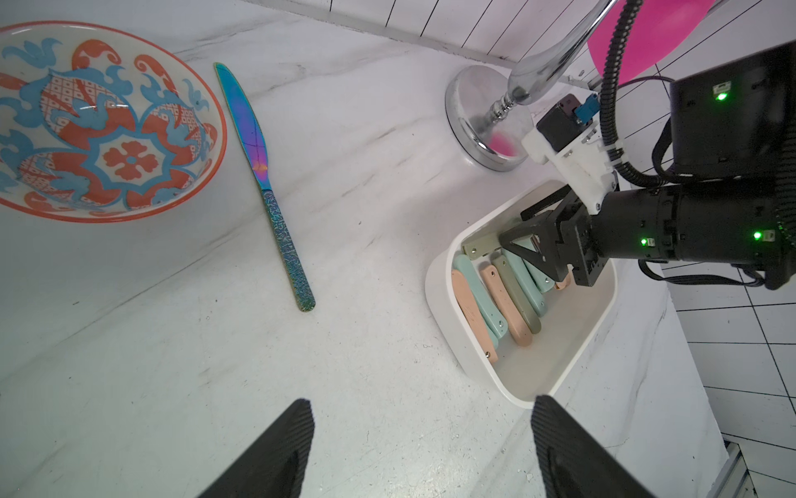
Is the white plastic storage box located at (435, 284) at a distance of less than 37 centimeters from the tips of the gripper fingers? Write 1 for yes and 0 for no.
1
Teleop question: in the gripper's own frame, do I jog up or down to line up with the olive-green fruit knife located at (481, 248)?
down
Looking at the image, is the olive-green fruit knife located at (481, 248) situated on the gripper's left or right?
right
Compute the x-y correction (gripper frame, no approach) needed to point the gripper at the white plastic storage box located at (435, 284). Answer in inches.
right: 0.8 inches, down: 2.0 inches
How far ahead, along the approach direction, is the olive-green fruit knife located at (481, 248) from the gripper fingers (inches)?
9.1 inches
